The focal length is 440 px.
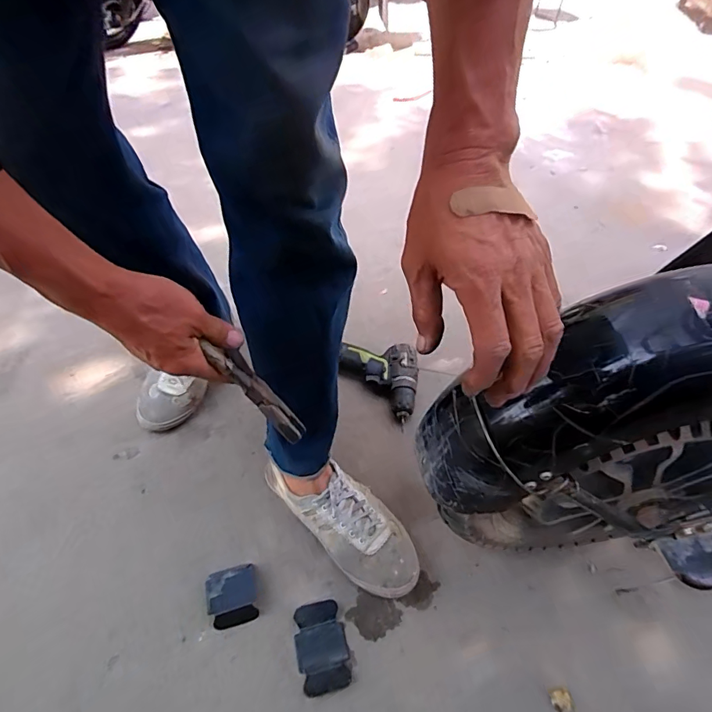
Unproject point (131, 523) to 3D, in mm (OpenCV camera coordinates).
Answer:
(-319, 239, 626)

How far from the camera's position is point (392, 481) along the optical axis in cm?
69.8

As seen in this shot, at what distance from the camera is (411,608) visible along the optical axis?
0.570 metres

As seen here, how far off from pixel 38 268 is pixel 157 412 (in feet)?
1.527

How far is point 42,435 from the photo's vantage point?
28.45 inches

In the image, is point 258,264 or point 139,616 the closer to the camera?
point 258,264

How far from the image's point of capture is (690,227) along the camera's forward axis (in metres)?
1.159

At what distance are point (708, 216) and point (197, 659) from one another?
1.509 m

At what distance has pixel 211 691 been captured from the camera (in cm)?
50.6

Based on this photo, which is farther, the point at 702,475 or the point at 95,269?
the point at 702,475

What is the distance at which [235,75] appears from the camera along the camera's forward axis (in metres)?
0.342

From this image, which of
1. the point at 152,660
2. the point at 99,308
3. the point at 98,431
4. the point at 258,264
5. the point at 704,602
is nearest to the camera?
the point at 99,308

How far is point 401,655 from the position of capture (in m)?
0.539

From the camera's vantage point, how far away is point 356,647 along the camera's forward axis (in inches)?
21.28

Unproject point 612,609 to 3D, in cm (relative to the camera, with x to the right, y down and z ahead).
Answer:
(33.8, 33.4, 58.1)

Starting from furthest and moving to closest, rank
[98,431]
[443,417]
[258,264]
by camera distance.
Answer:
[98,431]
[258,264]
[443,417]

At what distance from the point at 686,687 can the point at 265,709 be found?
499mm

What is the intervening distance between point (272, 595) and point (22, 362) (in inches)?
24.66

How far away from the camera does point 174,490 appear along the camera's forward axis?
660 millimetres

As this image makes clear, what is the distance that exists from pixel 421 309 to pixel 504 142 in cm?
11.9

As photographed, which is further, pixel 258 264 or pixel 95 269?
pixel 258 264

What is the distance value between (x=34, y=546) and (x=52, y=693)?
0.624ft

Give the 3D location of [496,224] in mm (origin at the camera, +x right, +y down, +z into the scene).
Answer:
(87, -81, 272)
